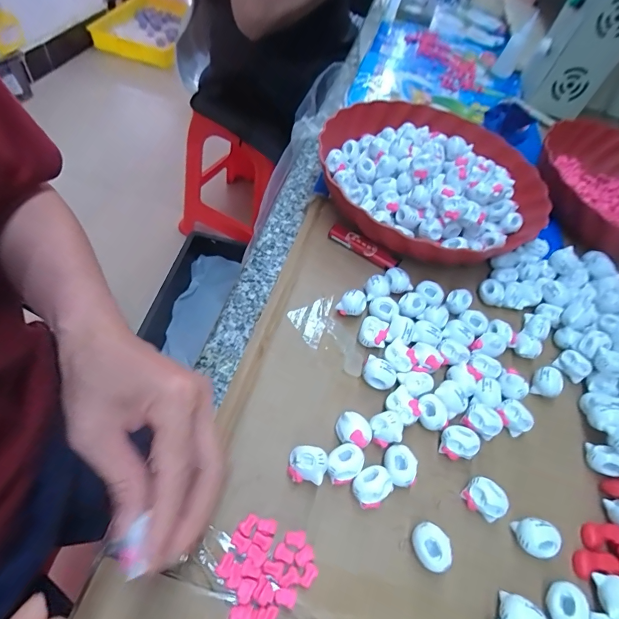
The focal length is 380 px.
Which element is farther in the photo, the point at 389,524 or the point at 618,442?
the point at 618,442

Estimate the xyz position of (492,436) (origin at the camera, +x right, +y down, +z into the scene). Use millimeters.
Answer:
(137, 95, 284)

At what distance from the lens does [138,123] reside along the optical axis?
1615 millimetres

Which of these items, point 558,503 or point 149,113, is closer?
point 558,503

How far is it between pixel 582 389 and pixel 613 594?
0.15 m

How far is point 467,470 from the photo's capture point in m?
0.28

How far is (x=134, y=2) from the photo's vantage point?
6.395 ft

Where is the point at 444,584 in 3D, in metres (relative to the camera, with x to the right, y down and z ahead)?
(0.083, 0.170, 0.235)

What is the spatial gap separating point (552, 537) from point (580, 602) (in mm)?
34

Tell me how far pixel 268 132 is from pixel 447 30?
1.377 ft

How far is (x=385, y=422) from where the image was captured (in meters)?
0.26

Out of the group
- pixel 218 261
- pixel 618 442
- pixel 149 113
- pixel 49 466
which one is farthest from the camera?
pixel 149 113

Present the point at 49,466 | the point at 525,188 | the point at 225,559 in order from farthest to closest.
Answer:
the point at 525,188 → the point at 49,466 → the point at 225,559

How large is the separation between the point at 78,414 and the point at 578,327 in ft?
1.27

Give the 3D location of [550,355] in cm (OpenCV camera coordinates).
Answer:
(22.1, 4.2, 35.0)

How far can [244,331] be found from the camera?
12.51 inches

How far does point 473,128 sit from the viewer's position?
45.4 centimetres

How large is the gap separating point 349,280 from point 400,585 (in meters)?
0.23

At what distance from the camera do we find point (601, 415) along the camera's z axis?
11.57 inches

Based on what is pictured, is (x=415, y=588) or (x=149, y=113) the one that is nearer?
(x=415, y=588)

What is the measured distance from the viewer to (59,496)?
1.084 ft

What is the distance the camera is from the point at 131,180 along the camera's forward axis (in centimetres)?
163.7

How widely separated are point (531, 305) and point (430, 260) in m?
0.11
